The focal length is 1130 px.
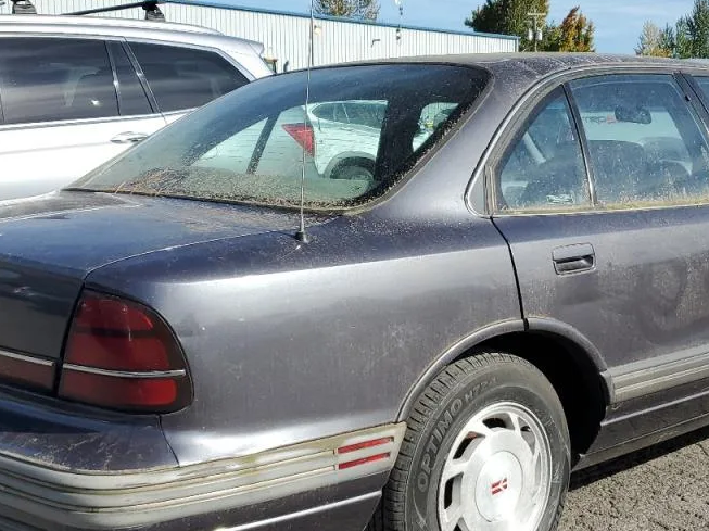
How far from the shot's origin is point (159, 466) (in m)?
2.55

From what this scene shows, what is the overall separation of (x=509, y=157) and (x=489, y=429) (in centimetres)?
82

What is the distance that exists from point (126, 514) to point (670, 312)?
6.35 feet

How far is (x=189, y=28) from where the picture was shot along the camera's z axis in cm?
755

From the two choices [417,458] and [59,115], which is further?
[59,115]

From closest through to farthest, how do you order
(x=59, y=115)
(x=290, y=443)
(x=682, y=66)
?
(x=290, y=443) → (x=682, y=66) → (x=59, y=115)

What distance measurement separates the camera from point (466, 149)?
3.29 m

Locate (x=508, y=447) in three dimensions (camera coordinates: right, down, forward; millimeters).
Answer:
(441, 521, 3195)

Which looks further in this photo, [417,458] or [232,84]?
[232,84]

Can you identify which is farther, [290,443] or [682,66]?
[682,66]

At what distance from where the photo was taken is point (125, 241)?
2.87m

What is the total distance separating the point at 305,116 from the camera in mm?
3640

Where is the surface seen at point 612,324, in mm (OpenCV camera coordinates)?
(798, 180, 3448)

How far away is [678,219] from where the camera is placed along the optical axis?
148 inches

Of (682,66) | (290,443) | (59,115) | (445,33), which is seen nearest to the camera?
(290,443)

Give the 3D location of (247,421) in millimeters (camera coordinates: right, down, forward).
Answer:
(-251, 368, 2671)

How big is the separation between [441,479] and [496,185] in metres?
0.88

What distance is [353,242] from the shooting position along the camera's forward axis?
2.94 meters

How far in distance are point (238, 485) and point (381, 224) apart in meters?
0.81

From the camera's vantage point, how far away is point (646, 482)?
4.25m

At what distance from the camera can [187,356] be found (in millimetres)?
2602

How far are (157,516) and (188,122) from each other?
75.6 inches

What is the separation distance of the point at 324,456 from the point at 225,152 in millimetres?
1316
